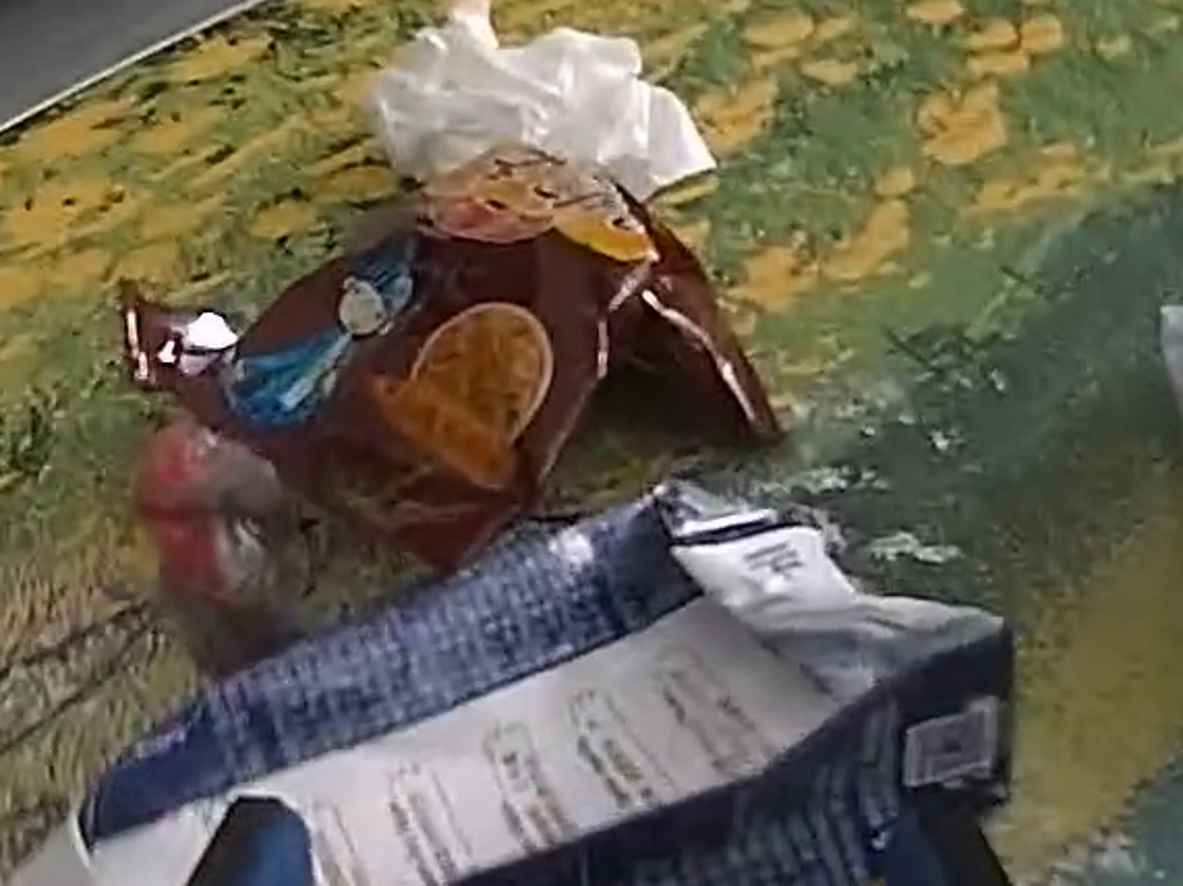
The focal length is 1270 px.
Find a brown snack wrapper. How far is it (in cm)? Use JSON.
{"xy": [417, 388], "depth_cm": 19.4}
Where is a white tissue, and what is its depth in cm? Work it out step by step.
Location: (452, 98)
Endpoints: (374, 82), (684, 105)
Size in the image = sqrt((684 - 374)**2 + (105 - 82)**2) = 311 px
Real size ~ 6.8 cm
Distance from the camera = focal length * real size / size in the image = 1270 * 6.8 / 311 = 27.8 cm
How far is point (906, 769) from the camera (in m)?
0.16
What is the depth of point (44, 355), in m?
0.26
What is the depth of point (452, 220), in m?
0.21
